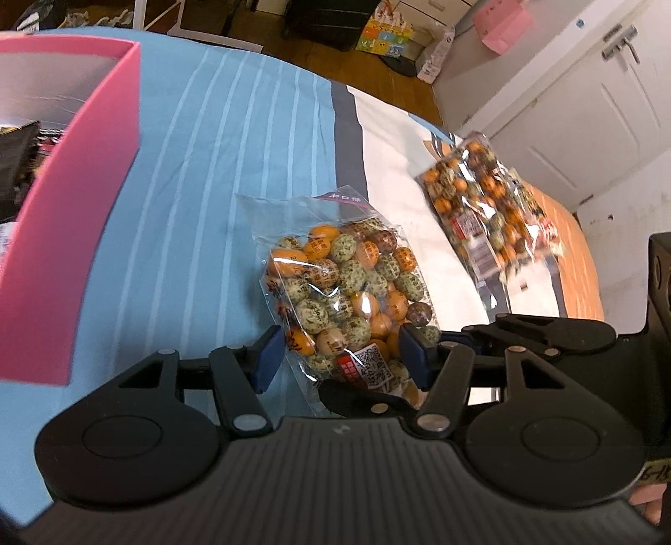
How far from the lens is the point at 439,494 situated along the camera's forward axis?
39 mm

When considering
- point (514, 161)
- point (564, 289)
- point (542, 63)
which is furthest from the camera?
point (514, 161)

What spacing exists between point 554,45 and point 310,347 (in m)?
1.268

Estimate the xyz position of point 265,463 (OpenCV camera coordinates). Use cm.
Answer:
(-1.3, 3.7, 4.6)

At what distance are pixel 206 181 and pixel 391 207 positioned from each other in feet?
0.573

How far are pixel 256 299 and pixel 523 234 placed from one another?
263mm

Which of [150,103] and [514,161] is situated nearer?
[150,103]

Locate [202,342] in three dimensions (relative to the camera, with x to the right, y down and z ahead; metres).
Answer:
(-0.090, 0.055, 0.186)

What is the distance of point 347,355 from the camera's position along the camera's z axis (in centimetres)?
14.5

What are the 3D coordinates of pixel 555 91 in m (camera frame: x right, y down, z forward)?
(0.846, -0.658, 0.877)

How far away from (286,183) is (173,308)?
14.2 cm

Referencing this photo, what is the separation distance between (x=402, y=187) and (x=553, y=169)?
4.533 feet

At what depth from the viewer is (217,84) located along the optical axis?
0.909ft

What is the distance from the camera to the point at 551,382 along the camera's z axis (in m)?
0.068

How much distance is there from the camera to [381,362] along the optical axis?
146 mm

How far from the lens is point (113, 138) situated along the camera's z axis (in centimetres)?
15.4

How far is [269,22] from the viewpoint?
3.660 feet

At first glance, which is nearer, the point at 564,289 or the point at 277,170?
the point at 277,170

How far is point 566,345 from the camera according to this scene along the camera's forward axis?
11.5 cm

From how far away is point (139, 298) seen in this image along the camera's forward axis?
0.178 m

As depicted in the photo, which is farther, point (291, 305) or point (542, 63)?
point (542, 63)

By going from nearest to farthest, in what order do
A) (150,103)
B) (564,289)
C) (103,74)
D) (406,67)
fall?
(103,74) → (150,103) → (564,289) → (406,67)

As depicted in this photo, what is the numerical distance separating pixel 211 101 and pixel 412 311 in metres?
0.270
